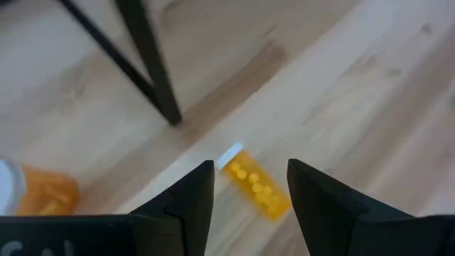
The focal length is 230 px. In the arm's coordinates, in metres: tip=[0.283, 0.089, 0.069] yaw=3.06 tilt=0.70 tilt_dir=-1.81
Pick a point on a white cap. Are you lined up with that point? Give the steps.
White cap: pixel (13, 188)
Where the gripper would land if it went straight down: (230, 187)
Offset right in the picture ≈ -0.118 m
Offset up in the picture ≈ -0.007 m
Picture right, in the arm's axes = (cos(yaw), sin(yaw)) = (cos(3.06), sin(3.06)) = (-0.997, 0.082)
Picture up, in the arm's axes = (-sin(yaw), cos(yaw)) = (-0.082, -0.997)
Move = offset right × picture right + offset up × picture up = -0.118 × (-0.997, 0.082) + (-0.007) × (-0.082, -0.997) = (0.118, -0.003) m
Target = tip + move = (0.283, 0.089) + (0.118, -0.003) = (0.401, 0.086) m
Distance to move = √(0.118² + (-0.003)²) = 0.118 m
Lined up (within 0.02 m)? 0.118 ≥ 0.02, so no
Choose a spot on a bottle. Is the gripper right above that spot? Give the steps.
Bottle: pixel (38, 190)
Where the gripper would land if it went straight down: (230, 187)
Offset right in the picture ≈ -0.127 m
Offset up in the picture ≈ -0.005 m
Picture right, in the arm's axes = (cos(yaw), sin(yaw)) = (cos(3.06), sin(3.06)) = (-0.997, 0.082)
Picture up, in the arm's axes = (-sin(yaw), cos(yaw)) = (-0.082, -0.997)
Move = offset right × picture right + offset up × picture up = -0.127 × (-0.997, 0.082) + (-0.005) × (-0.082, -0.997) = (0.127, -0.005) m
Target = tip + move = (0.283, 0.089) + (0.127, -0.005) = (0.410, 0.084) m
Distance to move = √(0.127² + (-0.005)²) = 0.127 m
Lined up (within 0.02 m)? 0.127 ≥ 0.02, so no
